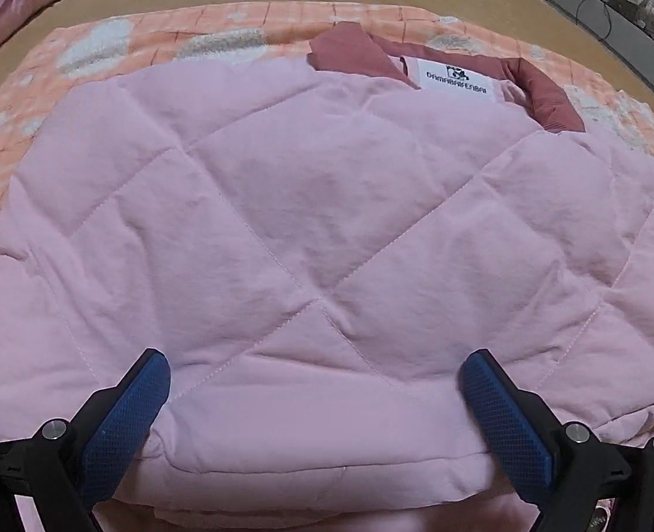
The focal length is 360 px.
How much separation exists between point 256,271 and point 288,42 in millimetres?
286

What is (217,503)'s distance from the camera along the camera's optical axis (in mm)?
84

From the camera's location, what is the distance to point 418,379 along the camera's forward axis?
0.341ft

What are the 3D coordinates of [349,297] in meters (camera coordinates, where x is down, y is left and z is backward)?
(0.009, -0.007, -0.107)

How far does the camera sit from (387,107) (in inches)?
5.28

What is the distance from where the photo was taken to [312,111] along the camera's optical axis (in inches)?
5.00

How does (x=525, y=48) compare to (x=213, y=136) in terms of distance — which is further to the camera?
(x=525, y=48)

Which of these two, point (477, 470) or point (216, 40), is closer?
point (477, 470)

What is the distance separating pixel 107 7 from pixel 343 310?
585mm

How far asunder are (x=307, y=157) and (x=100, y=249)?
79 millimetres

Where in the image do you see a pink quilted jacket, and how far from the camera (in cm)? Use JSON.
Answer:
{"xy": [314, 212], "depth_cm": 11.2}

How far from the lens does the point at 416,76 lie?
244 mm

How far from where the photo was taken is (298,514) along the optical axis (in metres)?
0.090

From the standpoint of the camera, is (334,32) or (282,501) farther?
(334,32)

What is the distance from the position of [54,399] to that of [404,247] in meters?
0.127

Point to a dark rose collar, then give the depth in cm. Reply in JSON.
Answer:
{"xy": [348, 52], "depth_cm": 22.1}

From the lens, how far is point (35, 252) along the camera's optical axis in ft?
0.332

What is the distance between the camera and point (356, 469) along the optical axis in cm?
8.7

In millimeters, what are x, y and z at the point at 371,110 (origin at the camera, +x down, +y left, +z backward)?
(-61, -18, -132)
